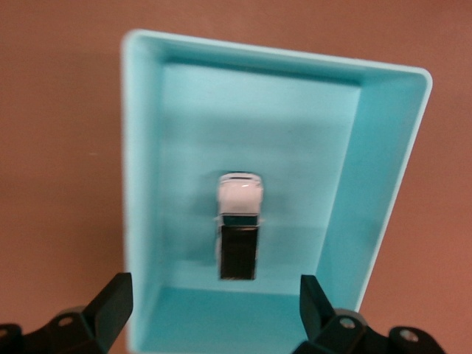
Need the left-right offset of the teal bin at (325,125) wrt the fingertips. Tell me briefly.
0.115 m to the right, more or less.
Along the approach vector, what's the offset from the TCP to the teal bin? Tell me briefly.
Roughly 0.179 m.
